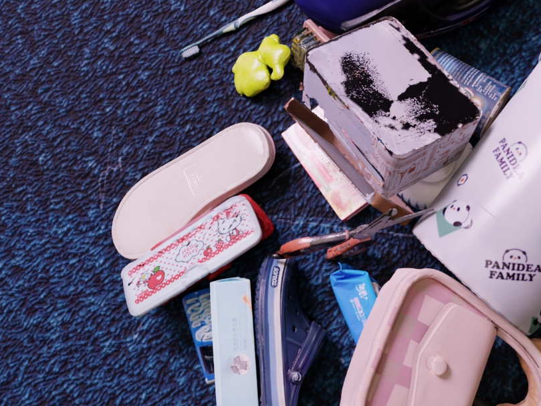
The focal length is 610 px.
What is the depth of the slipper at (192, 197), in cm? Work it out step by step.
Edge pixels: (111, 236), (269, 133)
Physical size parallel to the image plane ≈ 26.3 cm
Size in the image = √((269 − 111)² + (236 − 133)²) = 189 px
Depth = focal length × physical size / size in the image = 610 × 26.3 / 189 = 84.9 cm
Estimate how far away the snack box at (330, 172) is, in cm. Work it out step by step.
Edge pixels: (289, 127), (355, 214)
Physical size parallel to the image plane ≈ 15.0 cm
Size in the image = √((355 − 289)² + (214 − 127)²) = 109 px
Depth = focal length × physical size / size in the image = 610 × 15.0 / 109 = 83.9 cm
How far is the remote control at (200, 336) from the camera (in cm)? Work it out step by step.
Edge pixels: (199, 289), (207, 383)
Physical size parallel to the image plane ≈ 12.7 cm
Size in the image = √((207 − 199)² + (383 − 289)²) = 94 px
Depth = focal length × physical size / size in the image = 610 × 12.7 / 94 = 82.4 cm
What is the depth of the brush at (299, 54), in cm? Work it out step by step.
Edge pixels: (322, 27), (305, 104)
Physical size parallel to the image plane ≈ 10.8 cm
Size in the image = √((322 − 305)² + (104 − 27)²) = 79 px
Depth = focal length × physical size / size in the image = 610 × 10.8 / 79 = 83.4 cm
